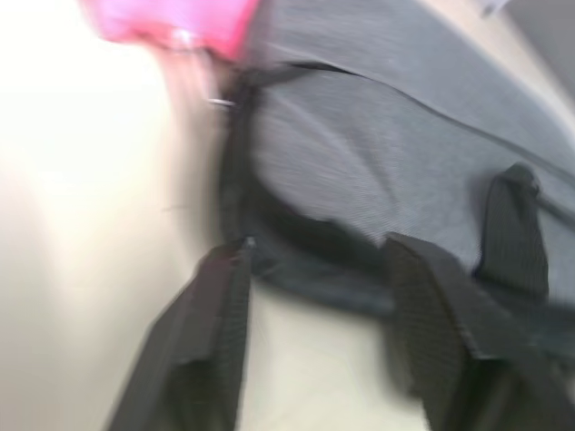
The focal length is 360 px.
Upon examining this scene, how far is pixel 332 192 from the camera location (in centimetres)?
12.7

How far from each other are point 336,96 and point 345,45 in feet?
0.13

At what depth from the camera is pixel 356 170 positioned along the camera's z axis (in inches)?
5.43

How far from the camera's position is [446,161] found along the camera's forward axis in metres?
0.17

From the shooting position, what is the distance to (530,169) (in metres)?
0.18

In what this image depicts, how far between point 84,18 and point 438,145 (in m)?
0.19

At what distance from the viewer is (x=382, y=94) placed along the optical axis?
6.61 inches

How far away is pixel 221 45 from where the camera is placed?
0.633ft

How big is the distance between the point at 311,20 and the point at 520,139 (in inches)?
5.59

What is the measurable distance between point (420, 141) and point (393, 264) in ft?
0.31

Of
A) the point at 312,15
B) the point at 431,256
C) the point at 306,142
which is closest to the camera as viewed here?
the point at 431,256

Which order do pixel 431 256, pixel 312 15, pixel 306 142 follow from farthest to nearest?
pixel 312 15, pixel 306 142, pixel 431 256

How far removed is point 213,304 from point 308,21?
6.29 inches

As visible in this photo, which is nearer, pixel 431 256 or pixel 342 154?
pixel 431 256

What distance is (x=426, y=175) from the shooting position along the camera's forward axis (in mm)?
154

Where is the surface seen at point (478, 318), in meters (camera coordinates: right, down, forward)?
(0.033, 0.018, 0.062)

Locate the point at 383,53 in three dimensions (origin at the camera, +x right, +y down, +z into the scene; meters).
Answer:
(0.051, -0.085, 0.186)

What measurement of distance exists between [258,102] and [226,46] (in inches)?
2.95

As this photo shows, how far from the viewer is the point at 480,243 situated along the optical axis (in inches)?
5.90

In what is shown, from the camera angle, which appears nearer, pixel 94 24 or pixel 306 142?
pixel 306 142

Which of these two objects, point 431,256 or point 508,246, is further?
point 508,246

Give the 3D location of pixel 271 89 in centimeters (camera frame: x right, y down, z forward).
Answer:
(-0.7, -5.1, 14.4)

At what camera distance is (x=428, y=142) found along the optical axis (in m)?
0.17
